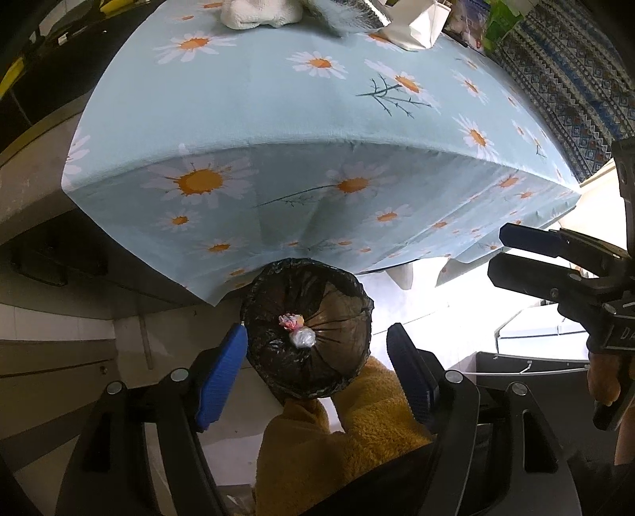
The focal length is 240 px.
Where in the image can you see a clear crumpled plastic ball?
[302,337]

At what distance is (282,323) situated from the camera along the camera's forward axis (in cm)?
50.4

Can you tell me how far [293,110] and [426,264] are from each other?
120.0 cm

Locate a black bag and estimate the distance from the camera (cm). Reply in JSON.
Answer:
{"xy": [317, 359], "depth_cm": 49.1}

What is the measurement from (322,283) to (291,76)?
40.6 cm

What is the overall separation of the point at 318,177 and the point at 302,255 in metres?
0.244

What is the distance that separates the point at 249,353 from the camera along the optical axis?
1.225 feet

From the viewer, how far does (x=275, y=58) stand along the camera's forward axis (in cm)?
12.0

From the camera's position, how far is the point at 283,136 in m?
0.106

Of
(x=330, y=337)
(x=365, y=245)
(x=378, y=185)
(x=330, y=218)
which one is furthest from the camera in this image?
(x=330, y=337)

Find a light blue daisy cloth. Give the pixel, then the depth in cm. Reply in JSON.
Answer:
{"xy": [277, 99], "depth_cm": 11.0}

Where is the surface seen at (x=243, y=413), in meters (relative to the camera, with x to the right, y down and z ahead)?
(-0.284, 0.565, 0.778)

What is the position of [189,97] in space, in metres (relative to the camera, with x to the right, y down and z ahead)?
(-0.071, -0.092, 0.097)

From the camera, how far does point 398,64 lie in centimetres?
15.8

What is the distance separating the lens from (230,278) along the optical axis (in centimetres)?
39.1

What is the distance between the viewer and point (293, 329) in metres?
0.514

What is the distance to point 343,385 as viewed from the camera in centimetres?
39.8

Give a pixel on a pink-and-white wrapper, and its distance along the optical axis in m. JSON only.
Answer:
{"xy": [290, 319], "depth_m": 0.511}

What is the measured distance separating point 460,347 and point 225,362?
1361mm

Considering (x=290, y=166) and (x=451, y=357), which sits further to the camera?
(x=451, y=357)

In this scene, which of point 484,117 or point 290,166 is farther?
point 484,117
